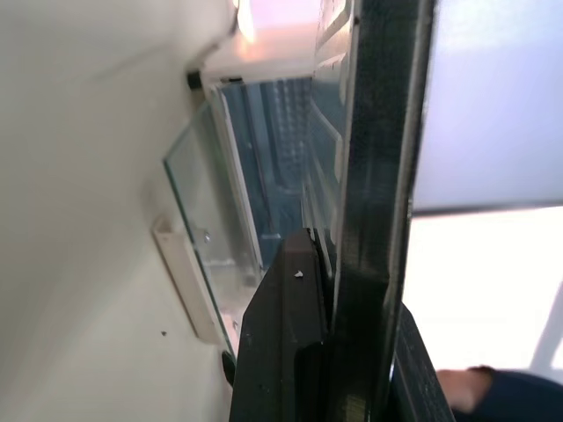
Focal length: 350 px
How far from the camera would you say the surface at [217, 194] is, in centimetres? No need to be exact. roughly 38 centimetres
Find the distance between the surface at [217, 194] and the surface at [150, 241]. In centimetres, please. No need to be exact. roughly 15 centimetres
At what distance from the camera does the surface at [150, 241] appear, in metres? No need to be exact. roughly 0.24 metres
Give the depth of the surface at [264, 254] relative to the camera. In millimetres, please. roughly 443 millimetres
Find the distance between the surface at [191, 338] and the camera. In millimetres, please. roughly 289 millimetres
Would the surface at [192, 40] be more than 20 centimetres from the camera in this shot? yes
